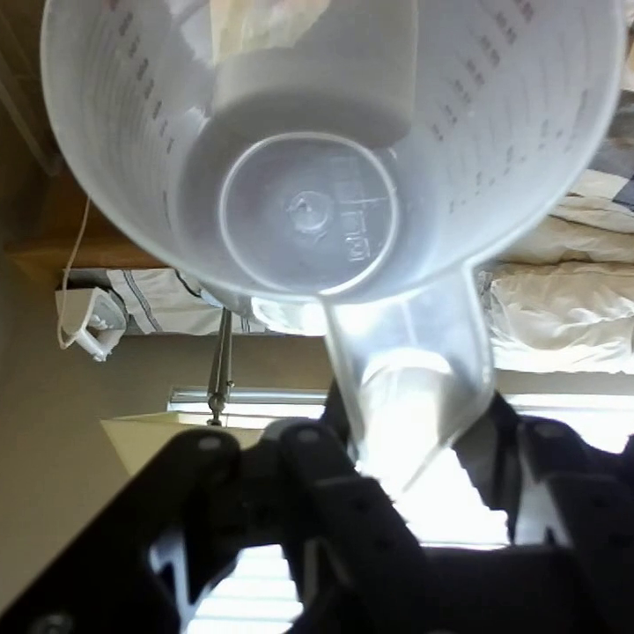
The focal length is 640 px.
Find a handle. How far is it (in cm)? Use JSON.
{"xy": [408, 340], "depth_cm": 15.1}
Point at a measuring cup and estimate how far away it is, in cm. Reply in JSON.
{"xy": [321, 143], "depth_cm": 22.8}
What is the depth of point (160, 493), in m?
0.107
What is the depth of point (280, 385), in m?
1.715
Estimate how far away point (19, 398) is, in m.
1.733
